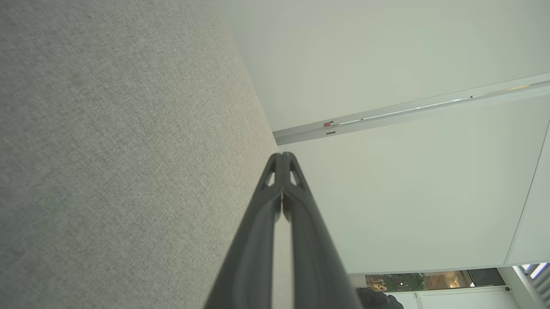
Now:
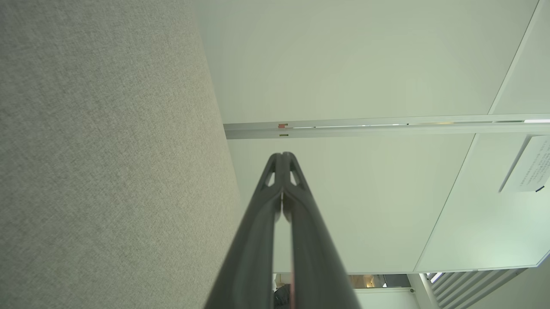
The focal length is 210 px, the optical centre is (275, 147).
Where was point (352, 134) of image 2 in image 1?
[407, 120]
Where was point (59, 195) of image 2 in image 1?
[162, 201]
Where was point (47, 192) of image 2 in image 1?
[154, 199]
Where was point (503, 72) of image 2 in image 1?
out of view
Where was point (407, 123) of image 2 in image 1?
[470, 96]
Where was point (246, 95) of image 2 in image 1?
[288, 101]
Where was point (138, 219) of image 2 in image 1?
[217, 220]
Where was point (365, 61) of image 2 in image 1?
[407, 40]
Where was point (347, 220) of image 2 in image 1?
[416, 213]
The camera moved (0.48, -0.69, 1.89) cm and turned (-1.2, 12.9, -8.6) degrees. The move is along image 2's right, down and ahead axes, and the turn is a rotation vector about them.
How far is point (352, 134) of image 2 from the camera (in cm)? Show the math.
Match in image 1: (407, 120)
Lens distortion: small
With the camera's turn undone = (407, 120) rotated by (1.2, -12.9, 8.6) degrees = (351, 133)
Shift in x = 351 − 352 = -1 px, too small to triangulate
Depth ≈ 75.2 cm
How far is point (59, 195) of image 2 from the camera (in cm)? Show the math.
Match in image 1: (162, 201)
Lens distortion: too large to triangulate
Depth ≈ 13.4 cm
